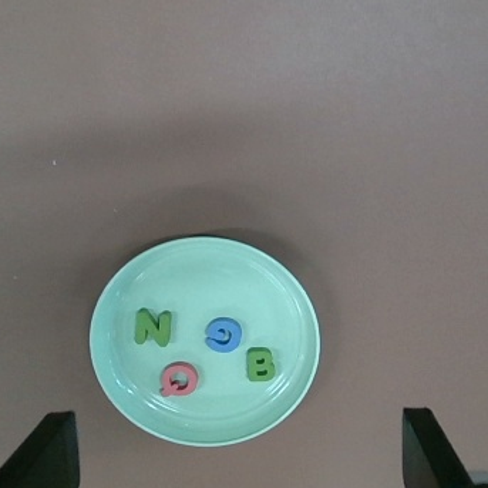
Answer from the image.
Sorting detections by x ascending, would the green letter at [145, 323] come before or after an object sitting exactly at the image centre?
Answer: before
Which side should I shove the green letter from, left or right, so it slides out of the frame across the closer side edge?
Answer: right
